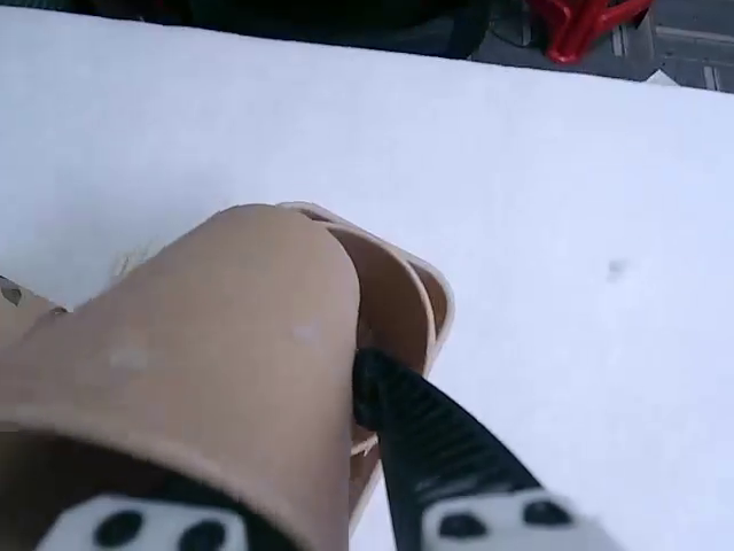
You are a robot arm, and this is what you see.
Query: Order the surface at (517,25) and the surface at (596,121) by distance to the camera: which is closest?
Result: The surface at (596,121).
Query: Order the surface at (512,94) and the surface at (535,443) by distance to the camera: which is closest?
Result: The surface at (535,443).
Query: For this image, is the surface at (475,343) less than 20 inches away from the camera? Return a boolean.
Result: True
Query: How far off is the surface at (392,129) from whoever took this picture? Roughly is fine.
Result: 14 inches.
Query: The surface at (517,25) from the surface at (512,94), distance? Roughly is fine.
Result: 39 inches.
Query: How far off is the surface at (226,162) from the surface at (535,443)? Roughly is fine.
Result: 11 inches.
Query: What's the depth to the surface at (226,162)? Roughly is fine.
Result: 14 inches.
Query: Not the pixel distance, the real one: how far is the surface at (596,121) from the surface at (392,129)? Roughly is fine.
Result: 6 inches.
